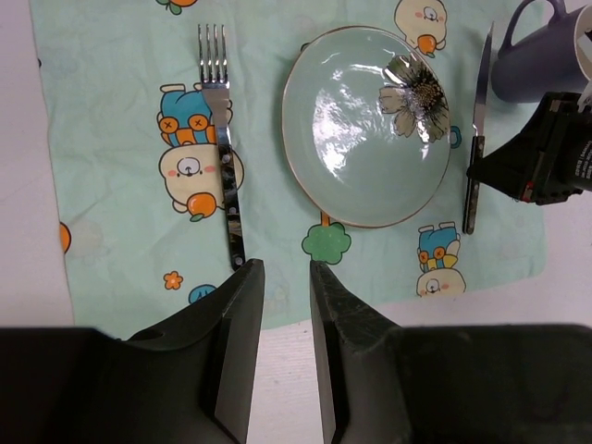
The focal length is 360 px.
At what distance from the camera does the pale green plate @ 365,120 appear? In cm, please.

It's about 37.1 centimetres away.

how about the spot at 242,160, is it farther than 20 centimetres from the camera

yes

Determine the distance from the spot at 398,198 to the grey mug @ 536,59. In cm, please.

Best guess: 21.0 centimetres.

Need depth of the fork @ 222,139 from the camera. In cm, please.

Estimated at 31.7 centimetres.

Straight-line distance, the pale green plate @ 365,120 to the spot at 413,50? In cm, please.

I get 9.1 centimetres.

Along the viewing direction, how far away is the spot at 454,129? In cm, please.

Roughly 42.1 centimetres.

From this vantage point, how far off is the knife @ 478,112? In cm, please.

It's roughly 43.2 centimetres from the lens.

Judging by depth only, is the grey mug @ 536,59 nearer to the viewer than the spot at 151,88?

no

